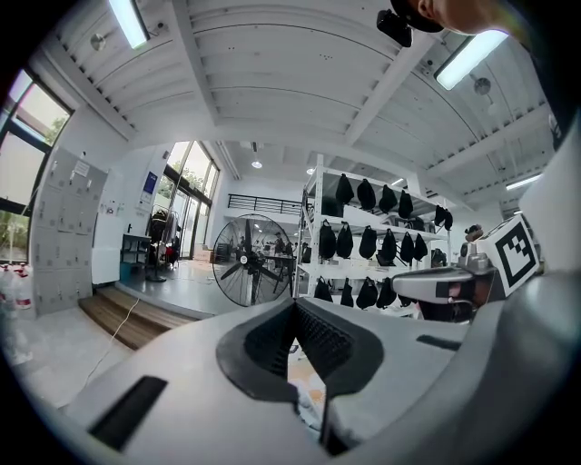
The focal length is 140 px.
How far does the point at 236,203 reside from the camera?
6.958m

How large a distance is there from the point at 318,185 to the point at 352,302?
3.136 feet

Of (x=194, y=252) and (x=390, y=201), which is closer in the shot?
(x=390, y=201)

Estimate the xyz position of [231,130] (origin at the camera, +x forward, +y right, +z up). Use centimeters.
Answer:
(159.6, -86.2, 141.7)

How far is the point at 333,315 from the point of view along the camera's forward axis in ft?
0.240

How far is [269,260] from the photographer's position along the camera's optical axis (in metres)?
1.148

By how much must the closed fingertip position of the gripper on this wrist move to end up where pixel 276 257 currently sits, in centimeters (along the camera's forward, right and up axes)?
(101.3, -13.8, -17.1)

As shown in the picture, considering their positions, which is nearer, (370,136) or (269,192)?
(370,136)

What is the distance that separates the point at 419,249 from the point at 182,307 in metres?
2.806

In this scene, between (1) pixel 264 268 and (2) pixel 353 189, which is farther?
(2) pixel 353 189

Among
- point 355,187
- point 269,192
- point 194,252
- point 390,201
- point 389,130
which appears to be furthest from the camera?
point 269,192

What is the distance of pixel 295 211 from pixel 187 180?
5033 millimetres

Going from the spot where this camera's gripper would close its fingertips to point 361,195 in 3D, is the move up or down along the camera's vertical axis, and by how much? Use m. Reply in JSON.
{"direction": "up", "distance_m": 0.356}

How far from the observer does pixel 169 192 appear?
3178 mm

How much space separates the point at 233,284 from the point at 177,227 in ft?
11.738

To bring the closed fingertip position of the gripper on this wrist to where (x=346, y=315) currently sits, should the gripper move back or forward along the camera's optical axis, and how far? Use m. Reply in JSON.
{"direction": "back", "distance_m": 0.040}

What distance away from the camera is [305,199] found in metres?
1.668

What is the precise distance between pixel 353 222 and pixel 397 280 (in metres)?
0.979

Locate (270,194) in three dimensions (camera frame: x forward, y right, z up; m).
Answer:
(7.120, -1.120, 1.896)

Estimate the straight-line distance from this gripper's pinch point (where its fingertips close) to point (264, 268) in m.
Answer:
1.047

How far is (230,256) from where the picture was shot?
1.155 m

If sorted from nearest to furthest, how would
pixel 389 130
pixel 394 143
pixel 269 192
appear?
1. pixel 389 130
2. pixel 394 143
3. pixel 269 192

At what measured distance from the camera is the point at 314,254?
1.006m

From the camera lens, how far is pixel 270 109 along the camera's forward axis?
4.910 ft

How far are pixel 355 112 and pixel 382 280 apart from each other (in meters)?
2.029

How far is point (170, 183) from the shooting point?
123.80 inches

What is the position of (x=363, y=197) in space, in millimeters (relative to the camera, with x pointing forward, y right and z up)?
(1096, 619, 285)
